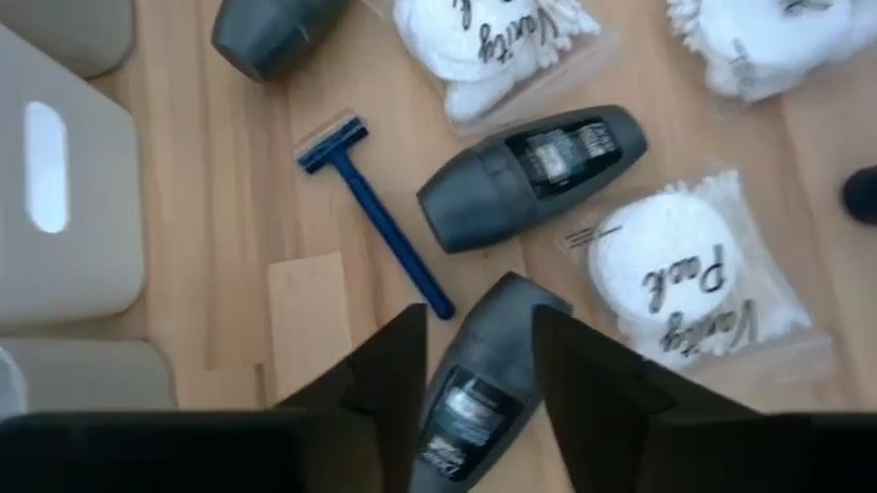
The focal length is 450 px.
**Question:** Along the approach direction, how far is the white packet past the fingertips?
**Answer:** 80 millimeters

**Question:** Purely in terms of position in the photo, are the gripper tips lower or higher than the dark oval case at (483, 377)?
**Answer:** Higher

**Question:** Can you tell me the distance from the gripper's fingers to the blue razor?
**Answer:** 120 millimeters

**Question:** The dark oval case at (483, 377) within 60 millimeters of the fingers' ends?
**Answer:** No

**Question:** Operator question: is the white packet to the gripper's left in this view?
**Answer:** No

